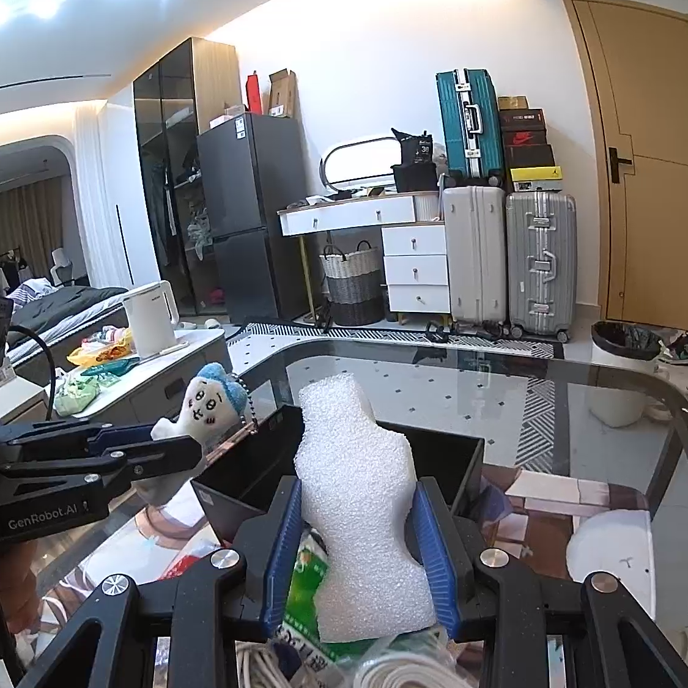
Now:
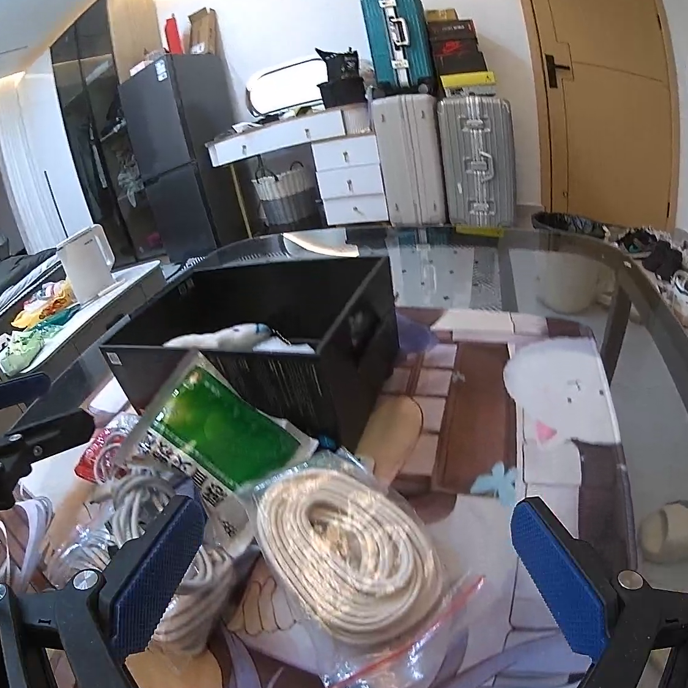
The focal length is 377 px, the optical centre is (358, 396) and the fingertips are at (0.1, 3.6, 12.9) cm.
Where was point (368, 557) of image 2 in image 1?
out of view
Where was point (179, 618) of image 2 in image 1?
out of view
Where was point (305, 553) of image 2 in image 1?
out of view
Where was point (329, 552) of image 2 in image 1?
out of view
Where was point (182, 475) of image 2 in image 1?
[290, 646]
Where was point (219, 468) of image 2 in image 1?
[323, 642]
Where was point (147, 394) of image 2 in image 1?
[231, 528]
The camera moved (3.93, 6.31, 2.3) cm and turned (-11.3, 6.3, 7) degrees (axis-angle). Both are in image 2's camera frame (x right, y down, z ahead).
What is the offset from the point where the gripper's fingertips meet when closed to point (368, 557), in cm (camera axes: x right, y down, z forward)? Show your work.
In image 1: out of view, so can't triangulate
Depth by eye ≈ 13.6 cm
Right of the camera ≈ 0.4 cm
Down from the camera ≈ 6.2 cm
Offset = (right, down, depth) - fingertips = (0.4, 6.2, 13.6) - (0.1, 3.6, 12.9) = (0.3, 2.6, 0.7) cm
If I closed now, would that point be between the fingertips? no
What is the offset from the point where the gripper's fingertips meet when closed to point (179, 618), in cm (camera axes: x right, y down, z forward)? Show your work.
In image 1: out of view, so can't triangulate
Depth by eye ≈ 12.1 cm
Right of the camera ≈ -7.3 cm
Down from the camera ≈ 9.1 cm
Offset = (right, down, depth) - fingertips = (-7.3, 9.1, 12.1) - (0.1, 3.6, 12.9) = (-7.4, 5.5, -0.8) cm
If I closed now, would that point be between the fingertips? no
